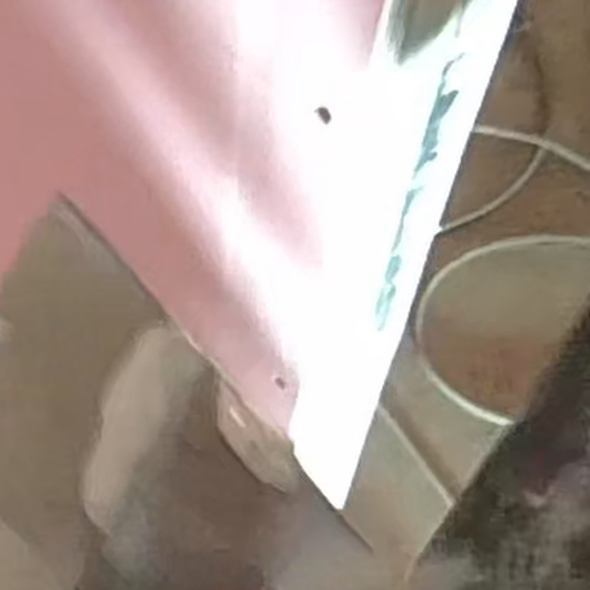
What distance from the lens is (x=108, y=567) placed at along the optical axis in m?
0.302

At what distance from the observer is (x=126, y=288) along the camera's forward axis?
0.294m

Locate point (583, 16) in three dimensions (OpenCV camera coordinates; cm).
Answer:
(60.3, -58.6, 230.7)

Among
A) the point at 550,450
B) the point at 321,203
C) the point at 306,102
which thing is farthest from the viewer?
the point at 321,203

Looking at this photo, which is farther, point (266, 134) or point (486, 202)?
point (486, 202)

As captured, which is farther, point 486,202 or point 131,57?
point 486,202

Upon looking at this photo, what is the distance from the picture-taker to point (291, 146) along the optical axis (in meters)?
0.395

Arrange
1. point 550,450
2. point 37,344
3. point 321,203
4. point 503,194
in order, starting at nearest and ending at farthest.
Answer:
1. point 37,344
2. point 550,450
3. point 321,203
4. point 503,194

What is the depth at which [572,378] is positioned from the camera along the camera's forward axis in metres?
0.344

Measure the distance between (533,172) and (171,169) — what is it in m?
1.567

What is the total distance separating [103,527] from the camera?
29.8cm

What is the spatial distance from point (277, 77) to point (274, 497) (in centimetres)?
15.2

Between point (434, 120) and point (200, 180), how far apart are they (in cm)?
10.5

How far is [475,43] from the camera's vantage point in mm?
409

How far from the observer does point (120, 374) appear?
296mm

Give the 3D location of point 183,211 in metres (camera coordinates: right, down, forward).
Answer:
(-0.052, -0.039, 0.493)

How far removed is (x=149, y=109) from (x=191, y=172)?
1.29 inches

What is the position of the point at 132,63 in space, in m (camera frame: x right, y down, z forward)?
(-0.067, -0.095, 0.440)

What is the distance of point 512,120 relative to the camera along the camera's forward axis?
7.029ft

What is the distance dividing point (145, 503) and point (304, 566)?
5.1 cm

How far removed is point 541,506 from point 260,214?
0.176 m

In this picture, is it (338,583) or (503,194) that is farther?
(503,194)

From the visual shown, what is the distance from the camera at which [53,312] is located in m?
0.291
